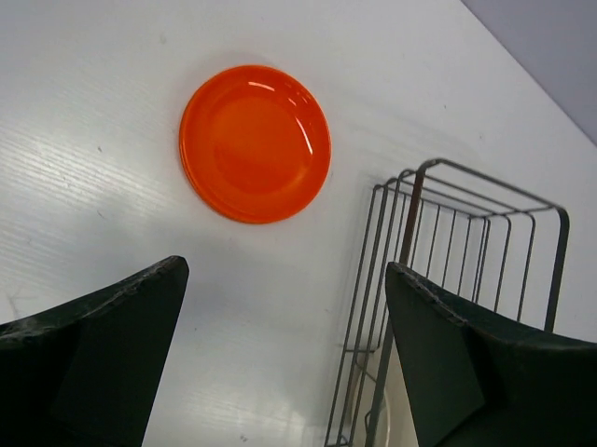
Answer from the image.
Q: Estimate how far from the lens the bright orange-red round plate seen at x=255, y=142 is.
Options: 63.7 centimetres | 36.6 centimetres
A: 36.6 centimetres
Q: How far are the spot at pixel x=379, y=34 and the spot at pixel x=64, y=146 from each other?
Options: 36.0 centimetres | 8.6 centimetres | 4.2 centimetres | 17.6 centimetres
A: 36.0 centimetres
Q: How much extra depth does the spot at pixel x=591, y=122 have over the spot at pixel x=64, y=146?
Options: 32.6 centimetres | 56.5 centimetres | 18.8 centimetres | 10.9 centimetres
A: 32.6 centimetres
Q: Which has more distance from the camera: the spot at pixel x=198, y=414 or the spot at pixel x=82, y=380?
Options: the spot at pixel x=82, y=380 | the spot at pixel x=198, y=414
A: the spot at pixel x=198, y=414
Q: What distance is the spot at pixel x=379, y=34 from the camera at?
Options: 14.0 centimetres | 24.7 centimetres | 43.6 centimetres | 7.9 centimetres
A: 43.6 centimetres
